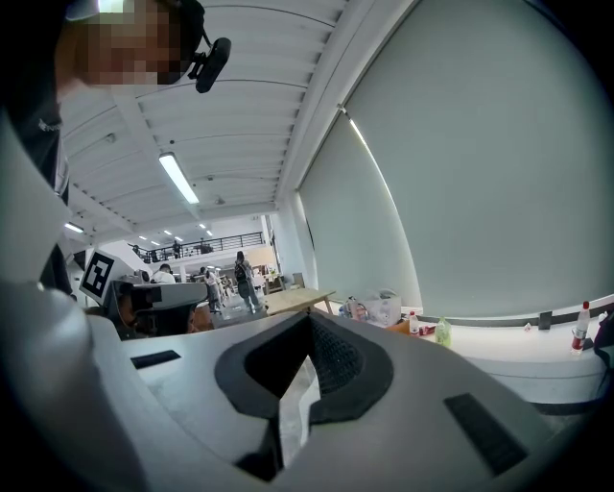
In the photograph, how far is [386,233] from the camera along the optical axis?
115.8cm

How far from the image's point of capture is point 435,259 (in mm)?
756

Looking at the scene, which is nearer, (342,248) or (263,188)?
(342,248)

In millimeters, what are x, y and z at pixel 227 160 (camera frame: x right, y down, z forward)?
(-1214, -1266, 1921)

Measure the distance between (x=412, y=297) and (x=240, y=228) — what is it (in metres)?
5.235

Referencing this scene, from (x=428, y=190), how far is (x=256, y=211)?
344.1cm

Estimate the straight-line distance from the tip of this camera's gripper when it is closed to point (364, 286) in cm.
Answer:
164.2

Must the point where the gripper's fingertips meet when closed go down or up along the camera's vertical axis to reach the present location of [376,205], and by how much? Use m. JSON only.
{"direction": "up", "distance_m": 0.385}

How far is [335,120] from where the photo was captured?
52.85 inches

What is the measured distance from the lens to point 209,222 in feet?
10.369

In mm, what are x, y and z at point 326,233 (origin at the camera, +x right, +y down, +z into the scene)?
(294, -142, 2086)

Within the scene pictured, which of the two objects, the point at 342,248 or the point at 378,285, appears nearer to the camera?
the point at 378,285

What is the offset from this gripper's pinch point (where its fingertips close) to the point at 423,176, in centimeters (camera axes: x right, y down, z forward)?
(75.1, -47.5, 62.3)

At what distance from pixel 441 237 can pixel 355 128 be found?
3.946ft

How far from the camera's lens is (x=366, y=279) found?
1.496m

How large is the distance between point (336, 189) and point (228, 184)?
6.793ft

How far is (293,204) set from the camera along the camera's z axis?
269.6 cm

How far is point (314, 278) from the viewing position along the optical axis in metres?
2.505

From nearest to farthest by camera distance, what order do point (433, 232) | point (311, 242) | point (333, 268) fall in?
point (433, 232), point (333, 268), point (311, 242)

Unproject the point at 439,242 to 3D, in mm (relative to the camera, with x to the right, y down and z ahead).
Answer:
(825, -1, 714)

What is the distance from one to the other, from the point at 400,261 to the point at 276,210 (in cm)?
314.4

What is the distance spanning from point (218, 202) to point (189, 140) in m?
1.151

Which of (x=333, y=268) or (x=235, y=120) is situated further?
(x=333, y=268)

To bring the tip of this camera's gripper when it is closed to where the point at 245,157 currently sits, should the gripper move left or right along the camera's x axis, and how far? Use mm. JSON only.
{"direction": "left", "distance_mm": 939}

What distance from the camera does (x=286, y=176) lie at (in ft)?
8.116

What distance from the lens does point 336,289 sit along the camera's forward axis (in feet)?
6.973

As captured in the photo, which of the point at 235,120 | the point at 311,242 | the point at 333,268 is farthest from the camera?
the point at 311,242
